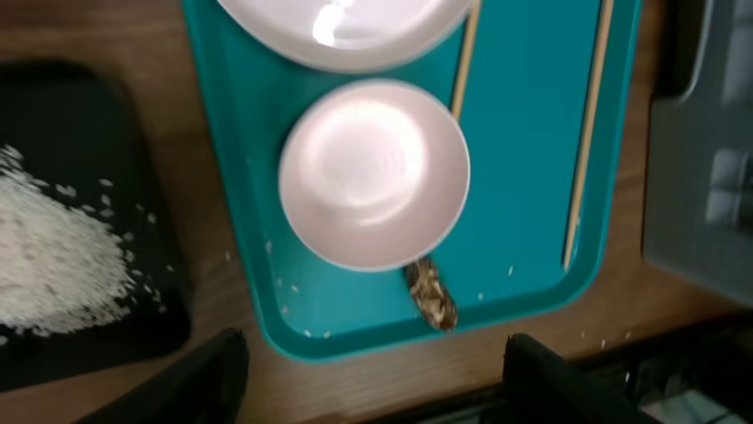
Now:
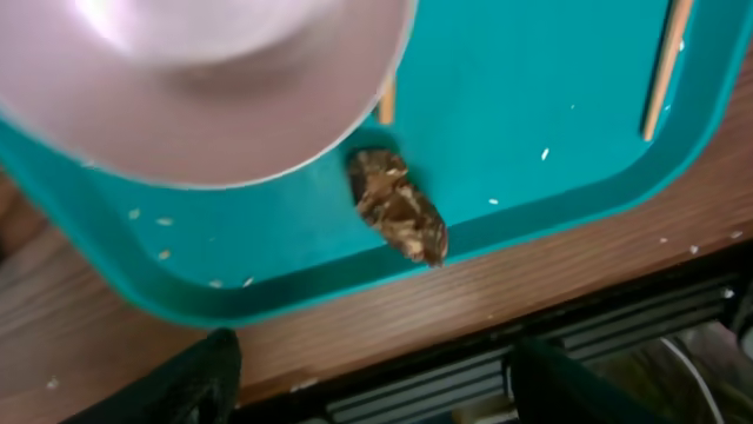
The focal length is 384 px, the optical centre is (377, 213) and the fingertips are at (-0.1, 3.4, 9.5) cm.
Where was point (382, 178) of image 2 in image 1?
[425, 274]
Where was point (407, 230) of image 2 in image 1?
[435, 306]
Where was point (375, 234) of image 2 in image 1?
[414, 308]
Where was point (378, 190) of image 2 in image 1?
[422, 280]
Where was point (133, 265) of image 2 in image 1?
[269, 313]
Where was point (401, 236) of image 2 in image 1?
[432, 309]
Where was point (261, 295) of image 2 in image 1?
[335, 343]
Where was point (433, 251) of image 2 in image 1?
[449, 320]
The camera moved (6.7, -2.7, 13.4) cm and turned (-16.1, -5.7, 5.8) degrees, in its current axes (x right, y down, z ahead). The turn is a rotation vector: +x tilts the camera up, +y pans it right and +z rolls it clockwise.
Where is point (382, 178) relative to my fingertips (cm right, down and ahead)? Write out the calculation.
Match in image 1: (425, 274)
Lens distortion: small
Without the rotation = (425, 274) rotated by (16.1, 5.7, -5.8) degrees = (465, 158)
Shift in x = 465 - 382 = 83 px
Pixels from centre = 465 - 377 = 88 px
Depth = (focal length * move right - pixels from centre * move ahead) / shift = (384 * 6.7 - 88 * 13.4) / 83 = (2572.8 - 1179.2) / 83 = 1393.6 / 83 = 16.8 cm
Right of the camera = (x - centre x) * depth / focal length = (382 - 377) * 16.8 / 384 = 0.2 cm
Down from the camera = (y - centre y) * depth / focal length = (178 - 213) * 16.8 / 384 = -1.5 cm
Offset = (right, down, depth) - fingertips = (0.2, -1.5, 16.8) - (-0.1, 3.4, 9.5) = (0.3, -4.9, 7.3) cm
Between the fingers? no
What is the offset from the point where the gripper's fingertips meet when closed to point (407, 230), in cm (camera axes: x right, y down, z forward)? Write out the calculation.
Match in image 1: (435, 306)
Lens distortion: small
Without the rotation = (435, 306) rotated by (16.1, 5.7, -5.8) degrees = (477, 189)
Shift in x = 477 - 407 = 70 px
Pixels from centre = 477 - 377 = 100 px
Depth = (focal length * move right - pixels from centre * move ahead) / shift = (384 * 6.7 - 100 * 13.4) / 70 = (2572.8 - 1340) / 70 = 1232.8 / 70 = 17.6 cm
Right of the camera = (x - centre x) * depth / focal length = (407 - 377) * 17.6 / 384 = 1.4 cm
Down from the camera = (y - centre y) * depth / focal length = (230 - 213) * 17.6 / 384 = 0.8 cm
Offset = (right, down, depth) - fingertips = (1.4, 0.8, 17.6) - (-0.1, 3.4, 9.5) = (1.5, -2.6, 8.1) cm
Between the fingers? no
